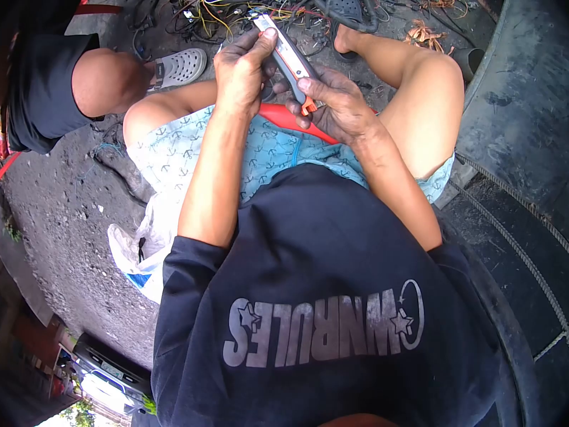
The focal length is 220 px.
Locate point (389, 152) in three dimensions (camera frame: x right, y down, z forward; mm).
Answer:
(132, -77, 244)

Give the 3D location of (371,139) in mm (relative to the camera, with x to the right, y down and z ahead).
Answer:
(106, -90, 241)

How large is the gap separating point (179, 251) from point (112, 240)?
0.695 m

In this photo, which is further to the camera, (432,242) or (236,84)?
(432,242)

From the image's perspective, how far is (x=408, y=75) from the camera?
0.259 metres

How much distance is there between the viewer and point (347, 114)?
0.704 feet

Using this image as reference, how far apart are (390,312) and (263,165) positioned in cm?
26.8

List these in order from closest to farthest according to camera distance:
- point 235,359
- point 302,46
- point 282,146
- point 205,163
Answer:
point 235,359
point 205,163
point 282,146
point 302,46

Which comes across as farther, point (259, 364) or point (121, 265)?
point (121, 265)

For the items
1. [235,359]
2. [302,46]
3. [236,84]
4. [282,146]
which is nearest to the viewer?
[235,359]

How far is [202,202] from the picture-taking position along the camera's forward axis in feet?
0.845

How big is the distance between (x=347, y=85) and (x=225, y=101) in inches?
5.49

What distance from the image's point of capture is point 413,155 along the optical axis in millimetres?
272

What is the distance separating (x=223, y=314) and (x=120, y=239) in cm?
81.0

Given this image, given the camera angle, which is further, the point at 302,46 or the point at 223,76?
the point at 302,46

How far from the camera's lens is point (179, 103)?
303 millimetres

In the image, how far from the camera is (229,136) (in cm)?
23.9

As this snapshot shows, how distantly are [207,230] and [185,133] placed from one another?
141 millimetres

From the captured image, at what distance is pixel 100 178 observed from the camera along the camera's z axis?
0.857 metres

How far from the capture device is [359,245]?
0.243 meters

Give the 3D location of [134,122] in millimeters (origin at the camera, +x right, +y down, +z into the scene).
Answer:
(-218, -133, 243)

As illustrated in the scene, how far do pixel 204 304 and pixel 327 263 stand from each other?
0.146 metres

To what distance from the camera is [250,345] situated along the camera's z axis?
191 mm
